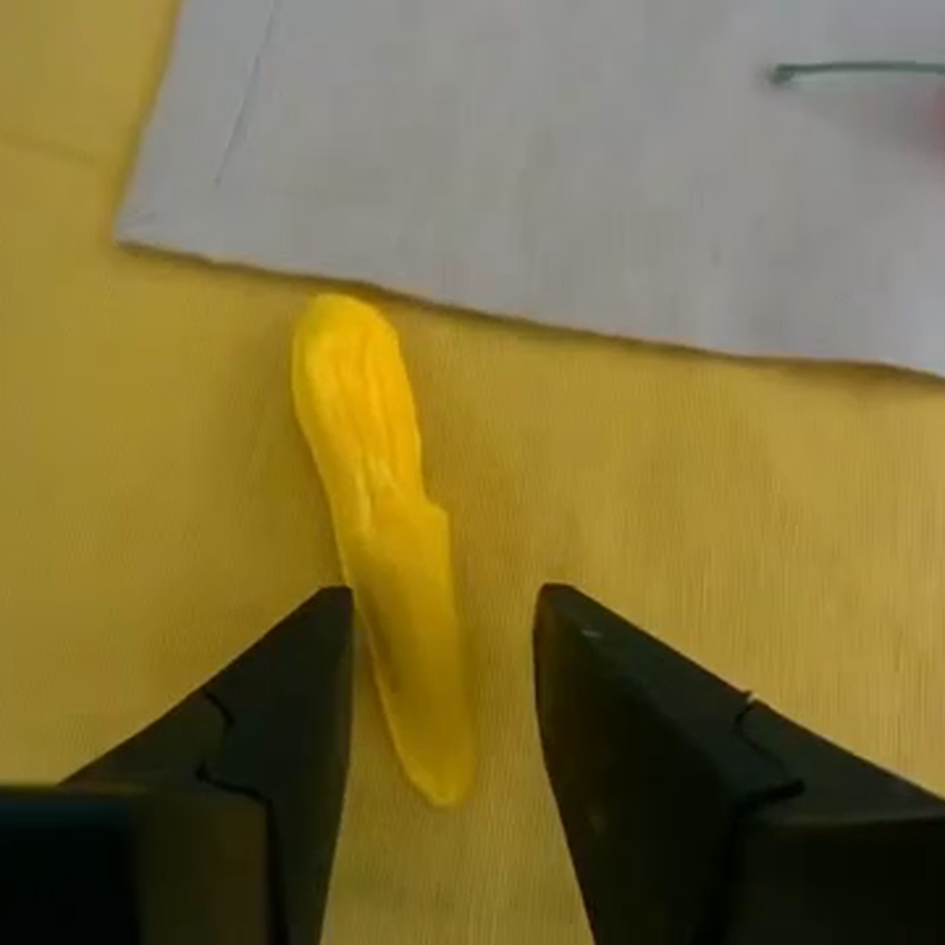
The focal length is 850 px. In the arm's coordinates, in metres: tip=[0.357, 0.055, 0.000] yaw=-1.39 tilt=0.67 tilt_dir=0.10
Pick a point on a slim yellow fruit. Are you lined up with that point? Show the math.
Slim yellow fruit: pixel (353, 392)
Going straight down, the gripper lands at: (435, 629)
Offset right in the picture ≈ -0.012 m
Offset up in the picture ≈ 0.030 m
Picture right, in the arm's axes = (cos(yaw), sin(yaw)) = (cos(-1.39), sin(-1.39)) = (0.180, -0.984)
Picture up, in the arm's axes = (-sin(yaw), cos(yaw)) = (0.984, 0.180)
Move = offset right × picture right + offset up × picture up = -0.012 × (0.180, -0.984) + 0.030 × (0.984, 0.180) = (0.027, 0.017) m
New position = tip + move = (0.357, 0.055) + (0.027, 0.017) = (0.384, 0.072) m
Length of the move = √(0.027² + 0.017²) = 0.032 m
Lined up (within 0.02 m)? 0.032 ≥ 0.02, so no
